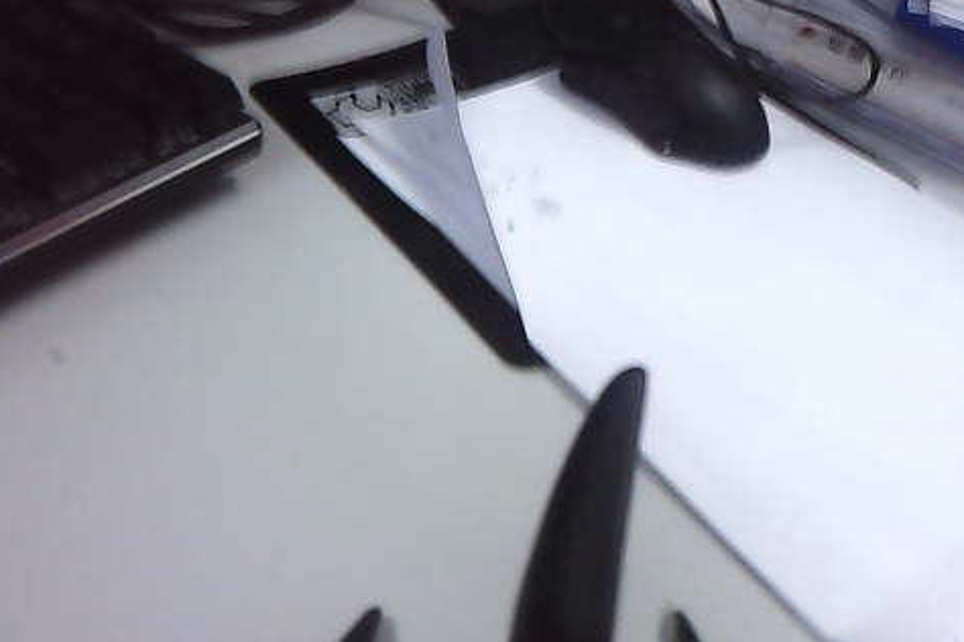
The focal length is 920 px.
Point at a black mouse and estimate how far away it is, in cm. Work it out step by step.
Location: (633, 53)
Edge pixels: (616, 118), (699, 33)
Span in the image = sqrt((699 - 616)^2 + (118 - 33)^2) = 119 px
Real span ≈ 5.9 cm
Depth = focal length * real span / span in the image = 920 * 5.9 / 119 = 45.6 cm
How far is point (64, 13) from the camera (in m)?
0.325
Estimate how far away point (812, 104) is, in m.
0.498
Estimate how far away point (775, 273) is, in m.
0.372
